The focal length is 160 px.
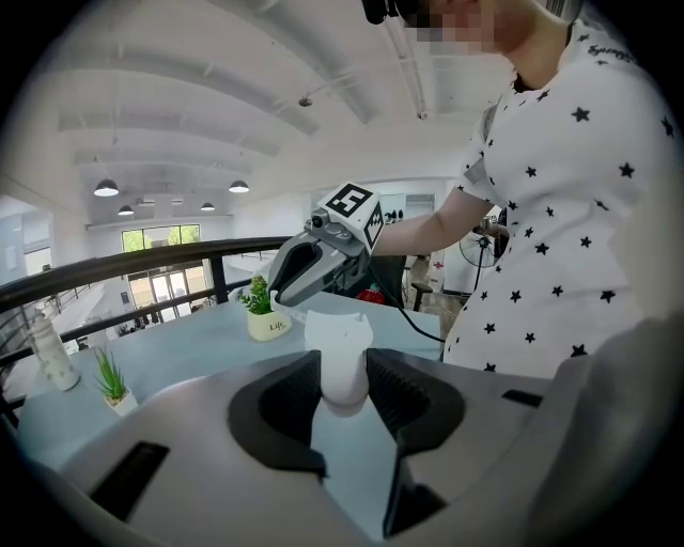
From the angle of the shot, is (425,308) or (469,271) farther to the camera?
(469,271)

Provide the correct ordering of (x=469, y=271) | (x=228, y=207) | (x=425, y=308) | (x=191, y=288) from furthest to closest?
1. (x=228, y=207)
2. (x=191, y=288)
3. (x=469, y=271)
4. (x=425, y=308)

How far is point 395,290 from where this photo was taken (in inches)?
51.89

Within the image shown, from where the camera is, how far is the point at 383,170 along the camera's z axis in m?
3.026

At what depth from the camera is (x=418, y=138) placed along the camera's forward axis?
8.231ft

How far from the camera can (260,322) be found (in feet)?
1.271

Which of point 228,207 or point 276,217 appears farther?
point 228,207

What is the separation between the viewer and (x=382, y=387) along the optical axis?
7.5 centimetres

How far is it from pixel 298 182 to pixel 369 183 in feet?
6.232

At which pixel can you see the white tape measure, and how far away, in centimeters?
[340,347], 10.6 centimeters

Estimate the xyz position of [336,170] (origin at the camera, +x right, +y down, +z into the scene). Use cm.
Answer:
(-15.4, -245.3, 341.8)

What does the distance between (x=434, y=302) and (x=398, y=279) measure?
2019 millimetres

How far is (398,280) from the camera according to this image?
1.334 meters

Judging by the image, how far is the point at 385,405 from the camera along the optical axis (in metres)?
0.073

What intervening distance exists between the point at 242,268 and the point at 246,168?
131.60 inches

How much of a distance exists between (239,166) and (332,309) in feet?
17.980

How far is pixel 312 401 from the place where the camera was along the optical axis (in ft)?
0.258

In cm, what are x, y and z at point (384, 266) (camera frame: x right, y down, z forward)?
(36.1, -6.8, 137.6)
